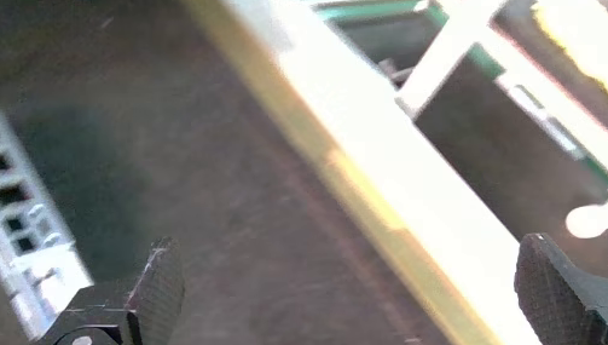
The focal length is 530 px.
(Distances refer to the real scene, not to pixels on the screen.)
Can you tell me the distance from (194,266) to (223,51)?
0.19m

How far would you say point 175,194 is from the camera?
1.060ft

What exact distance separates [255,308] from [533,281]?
18.4 centimetres

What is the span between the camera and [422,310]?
351 millimetres

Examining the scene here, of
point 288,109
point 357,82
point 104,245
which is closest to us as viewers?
point 104,245

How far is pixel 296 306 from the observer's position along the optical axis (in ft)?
1.02

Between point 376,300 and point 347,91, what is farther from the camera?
point 347,91

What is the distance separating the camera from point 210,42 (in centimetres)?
42.1

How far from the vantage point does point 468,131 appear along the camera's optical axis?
1400 mm

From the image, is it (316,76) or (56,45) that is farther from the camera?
(316,76)

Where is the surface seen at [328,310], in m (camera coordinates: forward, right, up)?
(0.317, 0.015, -0.085)

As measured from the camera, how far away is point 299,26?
1.867 ft

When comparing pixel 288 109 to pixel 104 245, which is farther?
pixel 288 109

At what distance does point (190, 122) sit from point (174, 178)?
0.05m

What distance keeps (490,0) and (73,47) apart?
0.40m

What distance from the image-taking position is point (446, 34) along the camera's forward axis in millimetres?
592

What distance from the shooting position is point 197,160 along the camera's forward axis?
34.7cm

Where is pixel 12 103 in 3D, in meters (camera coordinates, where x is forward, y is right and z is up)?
(0.312, -0.168, 0.039)

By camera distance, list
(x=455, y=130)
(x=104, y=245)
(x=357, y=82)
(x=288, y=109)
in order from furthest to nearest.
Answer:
1. (x=455, y=130)
2. (x=357, y=82)
3. (x=288, y=109)
4. (x=104, y=245)

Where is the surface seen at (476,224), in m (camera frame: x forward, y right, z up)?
(0.457, 0.152, -0.046)

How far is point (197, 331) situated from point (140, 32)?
0.23 m

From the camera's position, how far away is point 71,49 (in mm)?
358

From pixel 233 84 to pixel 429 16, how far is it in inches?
63.34
